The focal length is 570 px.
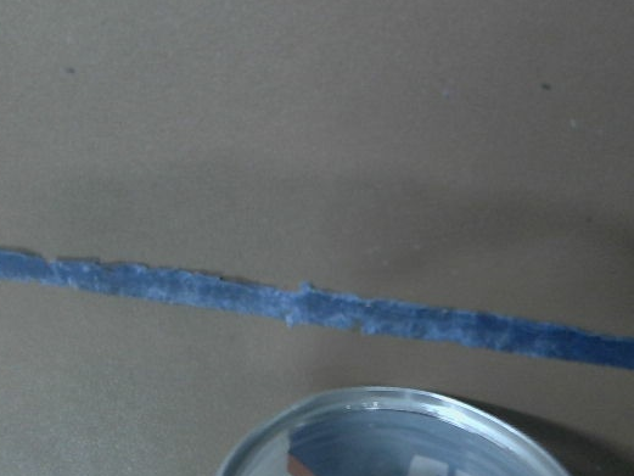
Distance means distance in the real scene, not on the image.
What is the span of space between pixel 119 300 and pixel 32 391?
1.80 inches

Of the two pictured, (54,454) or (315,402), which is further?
(54,454)

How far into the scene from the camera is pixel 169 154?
0.445 ft

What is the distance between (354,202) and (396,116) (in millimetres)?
22

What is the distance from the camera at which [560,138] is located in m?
0.12

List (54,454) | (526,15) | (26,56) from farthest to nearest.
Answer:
1. (54,454)
2. (26,56)
3. (526,15)

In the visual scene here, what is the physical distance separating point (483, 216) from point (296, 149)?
0.04 m

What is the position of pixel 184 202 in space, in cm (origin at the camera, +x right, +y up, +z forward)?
(-3.2, 0.9, 13.9)

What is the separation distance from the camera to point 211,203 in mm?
138

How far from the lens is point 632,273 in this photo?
125 mm

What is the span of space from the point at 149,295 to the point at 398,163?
0.241ft

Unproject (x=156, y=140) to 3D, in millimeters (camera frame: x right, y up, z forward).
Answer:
(-38, 23, 135)

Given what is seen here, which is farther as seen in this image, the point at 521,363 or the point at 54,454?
the point at 54,454

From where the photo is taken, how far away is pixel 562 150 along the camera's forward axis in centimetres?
11.9

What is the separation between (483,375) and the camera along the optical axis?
140 mm

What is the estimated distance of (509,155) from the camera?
0.398ft

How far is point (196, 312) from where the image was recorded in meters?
0.15

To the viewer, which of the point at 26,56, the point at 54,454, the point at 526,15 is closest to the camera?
the point at 526,15

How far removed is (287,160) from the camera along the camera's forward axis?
0.429 ft

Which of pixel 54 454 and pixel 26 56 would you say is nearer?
pixel 26 56

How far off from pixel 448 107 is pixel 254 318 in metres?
0.07

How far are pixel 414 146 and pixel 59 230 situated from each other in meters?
0.09

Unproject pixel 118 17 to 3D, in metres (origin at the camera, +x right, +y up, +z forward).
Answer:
(-0.044, 0.049, 0.127)
